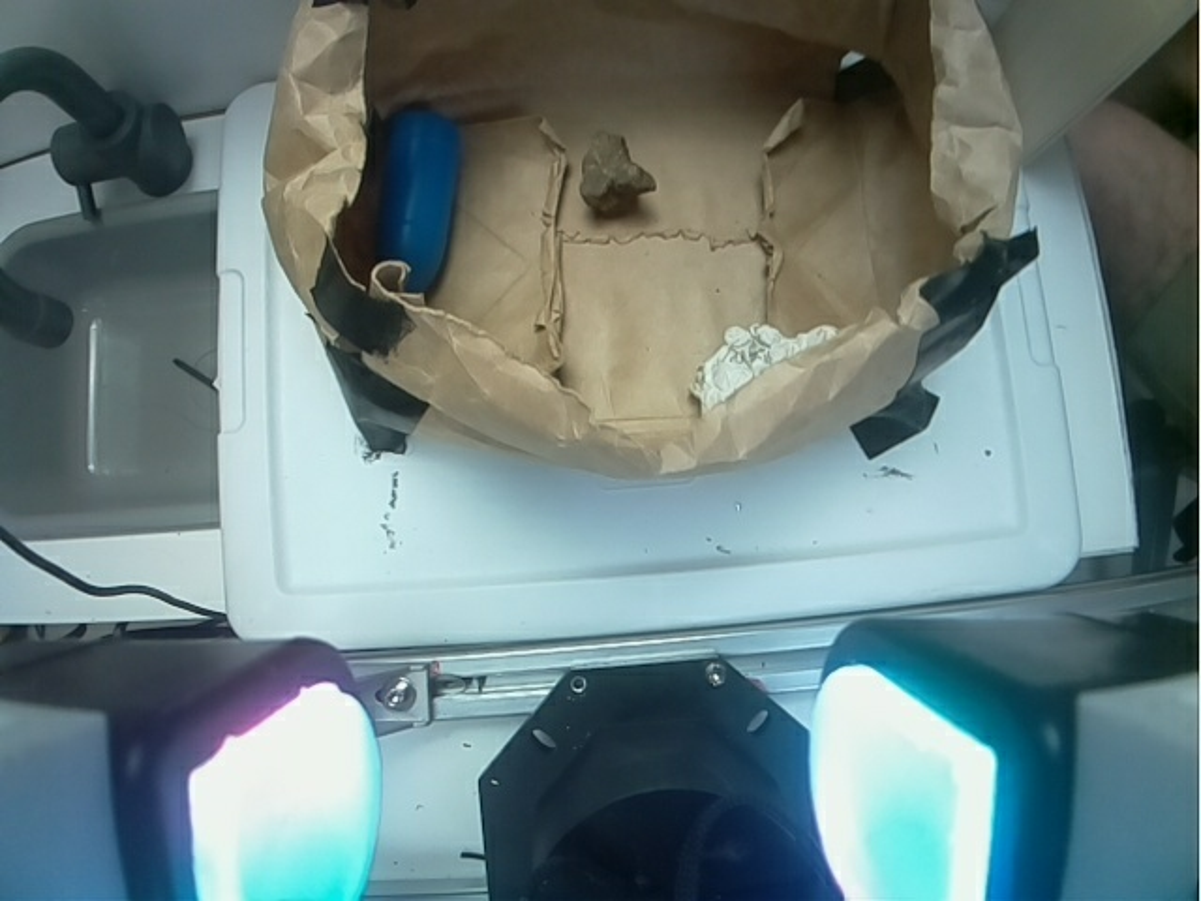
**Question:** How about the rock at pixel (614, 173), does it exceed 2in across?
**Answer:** no

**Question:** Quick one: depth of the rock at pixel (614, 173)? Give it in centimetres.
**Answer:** approximately 29.0cm

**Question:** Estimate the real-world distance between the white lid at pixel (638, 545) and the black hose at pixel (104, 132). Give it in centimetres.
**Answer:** approximately 35.0cm

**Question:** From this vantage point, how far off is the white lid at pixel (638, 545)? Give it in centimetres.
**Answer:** approximately 29.7cm

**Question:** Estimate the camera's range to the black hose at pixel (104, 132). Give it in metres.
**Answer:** approximately 0.298m

